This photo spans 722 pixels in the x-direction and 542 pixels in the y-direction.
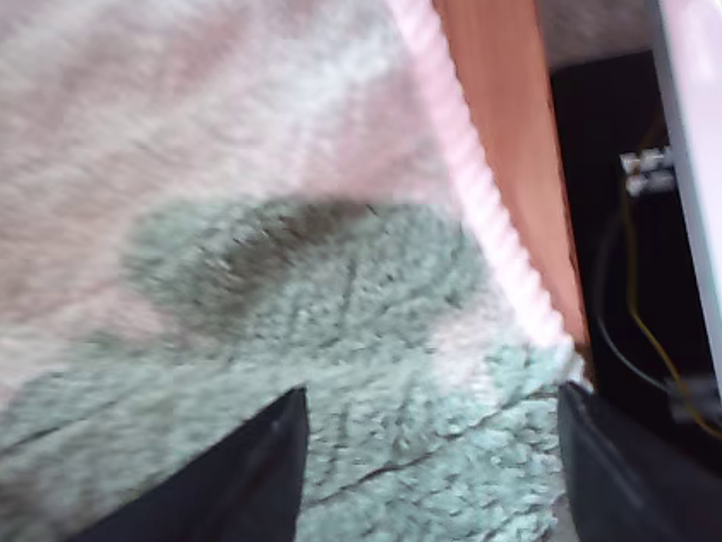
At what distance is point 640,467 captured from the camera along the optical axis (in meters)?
0.098

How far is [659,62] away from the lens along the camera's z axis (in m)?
0.212

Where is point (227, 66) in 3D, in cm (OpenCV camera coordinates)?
(-3.9, -5.9, 22.5)

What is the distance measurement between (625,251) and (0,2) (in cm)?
67.0

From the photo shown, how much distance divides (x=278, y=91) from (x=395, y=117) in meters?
0.035

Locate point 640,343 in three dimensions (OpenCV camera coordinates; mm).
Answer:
(283, 74, 775)

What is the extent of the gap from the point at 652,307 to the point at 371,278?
0.637 meters

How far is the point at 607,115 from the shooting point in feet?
2.652

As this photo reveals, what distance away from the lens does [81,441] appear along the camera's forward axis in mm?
208

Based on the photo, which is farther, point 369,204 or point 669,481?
point 369,204

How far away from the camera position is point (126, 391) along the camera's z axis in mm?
206

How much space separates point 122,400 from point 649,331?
0.668 meters

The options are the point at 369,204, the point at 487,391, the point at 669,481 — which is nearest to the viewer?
the point at 669,481

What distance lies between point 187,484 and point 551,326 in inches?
4.68

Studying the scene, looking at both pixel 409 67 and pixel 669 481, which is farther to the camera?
pixel 409 67

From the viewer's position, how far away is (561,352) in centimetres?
19.1

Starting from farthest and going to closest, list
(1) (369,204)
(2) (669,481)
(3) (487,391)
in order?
1. (1) (369,204)
2. (3) (487,391)
3. (2) (669,481)

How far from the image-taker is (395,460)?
18.7cm

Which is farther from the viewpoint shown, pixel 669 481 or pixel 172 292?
pixel 172 292

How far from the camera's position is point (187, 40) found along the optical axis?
0.228 m

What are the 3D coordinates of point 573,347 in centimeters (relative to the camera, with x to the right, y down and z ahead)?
(5.3, 1.9, 19.3)

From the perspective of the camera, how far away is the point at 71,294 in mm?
220
